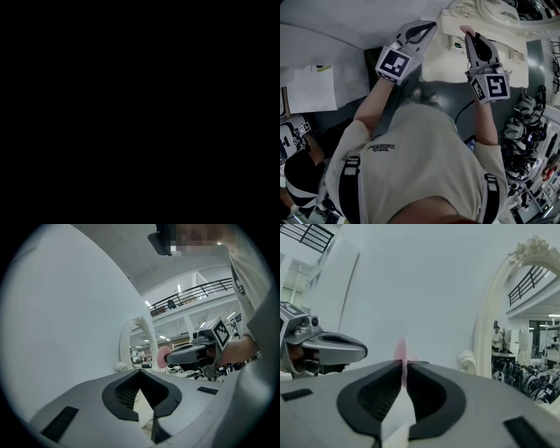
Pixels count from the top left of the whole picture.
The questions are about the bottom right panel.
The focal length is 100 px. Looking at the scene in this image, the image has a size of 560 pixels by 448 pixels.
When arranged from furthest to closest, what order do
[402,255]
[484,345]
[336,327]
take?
[336,327] → [402,255] → [484,345]

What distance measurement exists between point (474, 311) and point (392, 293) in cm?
40.2

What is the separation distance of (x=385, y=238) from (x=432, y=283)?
2.032 feet

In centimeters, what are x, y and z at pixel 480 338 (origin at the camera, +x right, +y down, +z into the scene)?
(18.6, 1.4, 31.1)

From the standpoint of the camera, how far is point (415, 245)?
443mm

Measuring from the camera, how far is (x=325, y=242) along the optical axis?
1.47 metres

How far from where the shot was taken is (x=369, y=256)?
0.60 meters

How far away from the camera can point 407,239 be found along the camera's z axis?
0.46 m

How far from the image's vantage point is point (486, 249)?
0.32 meters

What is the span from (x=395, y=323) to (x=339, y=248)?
2.716ft

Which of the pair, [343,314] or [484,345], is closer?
[484,345]

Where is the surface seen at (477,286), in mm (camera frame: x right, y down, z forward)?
(228, -176, 348)

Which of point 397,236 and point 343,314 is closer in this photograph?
point 397,236

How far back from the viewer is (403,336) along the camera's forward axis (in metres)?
0.47

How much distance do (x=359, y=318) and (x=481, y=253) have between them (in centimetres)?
77.0

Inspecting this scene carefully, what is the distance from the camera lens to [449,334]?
396 millimetres

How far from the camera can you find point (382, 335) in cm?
52.1

